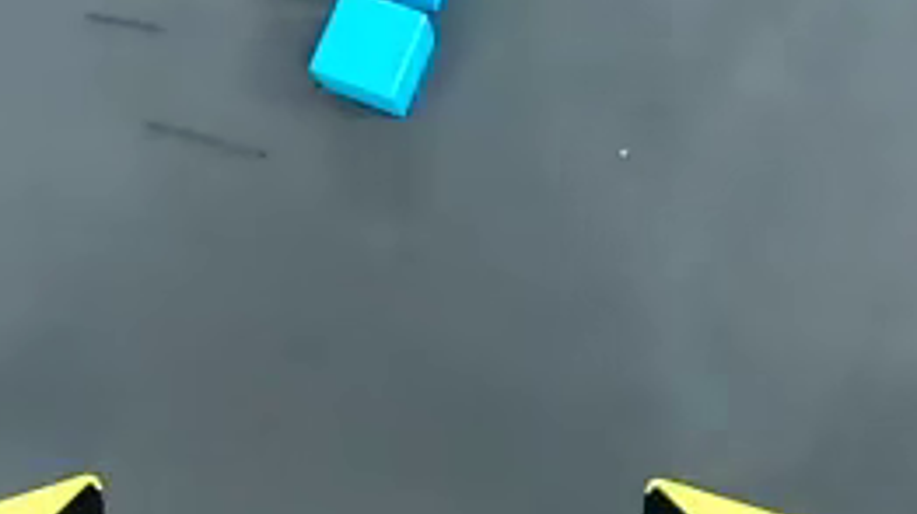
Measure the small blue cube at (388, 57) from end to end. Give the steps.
True span ≈ 3.4 cm
Endpoints: (327, 31), (423, 72)
Span in the image = √((423 - 327)² + (72 - 31)²) = 104 px
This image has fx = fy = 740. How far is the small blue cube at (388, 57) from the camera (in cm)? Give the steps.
Depth = focal length · true span / span in the image = 740 · 3.4 / 104 = 24.2 cm
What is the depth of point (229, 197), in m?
0.265
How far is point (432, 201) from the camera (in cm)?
25.4
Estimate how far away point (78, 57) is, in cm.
27.8
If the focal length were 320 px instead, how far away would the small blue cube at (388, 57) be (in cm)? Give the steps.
Depth = focal length · true span / span in the image = 320 · 3.4 / 104 = 10.5 cm
